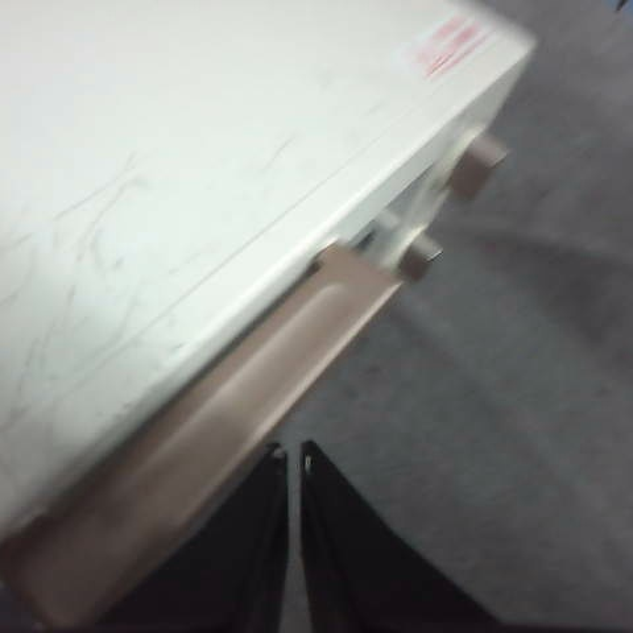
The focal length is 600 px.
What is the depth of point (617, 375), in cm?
43.1
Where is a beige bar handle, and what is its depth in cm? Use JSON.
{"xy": [75, 561], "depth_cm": 13.4}
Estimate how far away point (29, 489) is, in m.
0.130
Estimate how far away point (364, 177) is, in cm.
19.5
